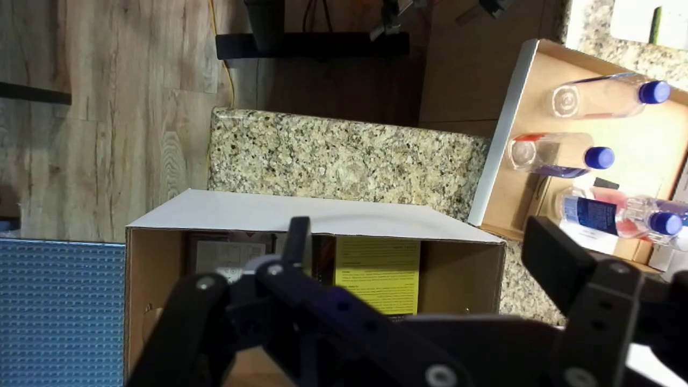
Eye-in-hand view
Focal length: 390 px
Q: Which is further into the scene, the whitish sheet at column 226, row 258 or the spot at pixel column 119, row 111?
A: Of the two, the whitish sheet at column 226, row 258 and the spot at pixel column 119, row 111, the farther is the spot at pixel column 119, row 111.
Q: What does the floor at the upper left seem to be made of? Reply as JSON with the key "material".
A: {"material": "wood"}
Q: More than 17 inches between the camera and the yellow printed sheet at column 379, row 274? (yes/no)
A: yes
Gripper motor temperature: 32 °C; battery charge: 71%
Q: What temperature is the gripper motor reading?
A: The gripper motor is reading 32 °C.
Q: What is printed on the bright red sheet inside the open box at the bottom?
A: The sheet is yellow, with dark text.
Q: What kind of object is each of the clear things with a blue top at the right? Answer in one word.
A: Bottle
